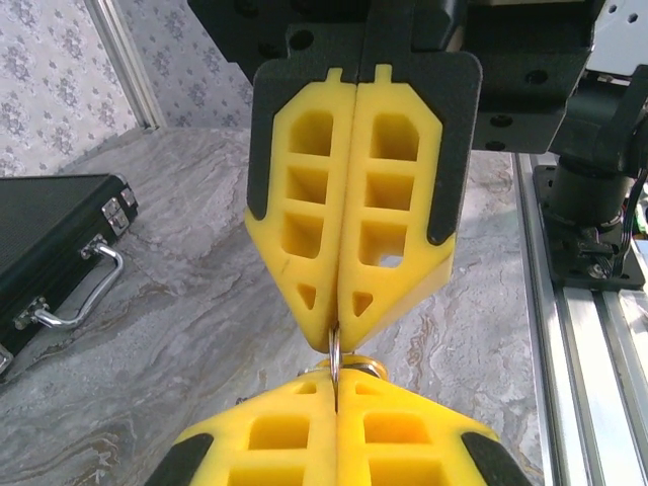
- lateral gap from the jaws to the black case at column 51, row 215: 0.303 metres left
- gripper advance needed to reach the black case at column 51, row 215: 0.321 metres
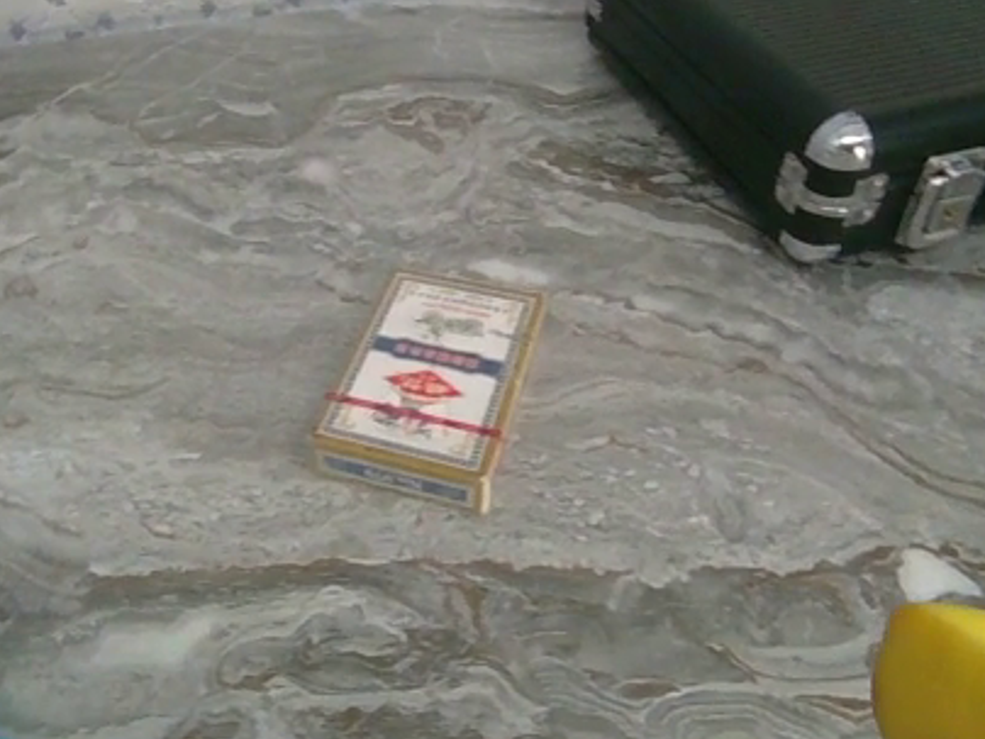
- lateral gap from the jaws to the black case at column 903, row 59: 0.198 metres right
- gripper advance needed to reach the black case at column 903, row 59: 0.303 metres
